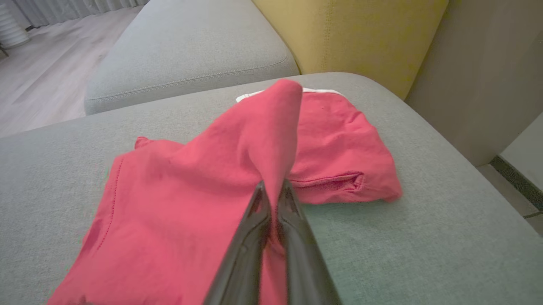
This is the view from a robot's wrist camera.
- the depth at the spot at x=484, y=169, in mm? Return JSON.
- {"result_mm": 640}
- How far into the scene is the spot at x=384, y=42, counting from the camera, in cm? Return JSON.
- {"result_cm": 45.5}
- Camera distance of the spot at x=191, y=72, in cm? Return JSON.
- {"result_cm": 48.9}
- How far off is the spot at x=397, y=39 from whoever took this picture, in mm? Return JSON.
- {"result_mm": 454}
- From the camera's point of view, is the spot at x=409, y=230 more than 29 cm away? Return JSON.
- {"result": false}
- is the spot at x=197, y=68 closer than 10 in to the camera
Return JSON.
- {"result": false}
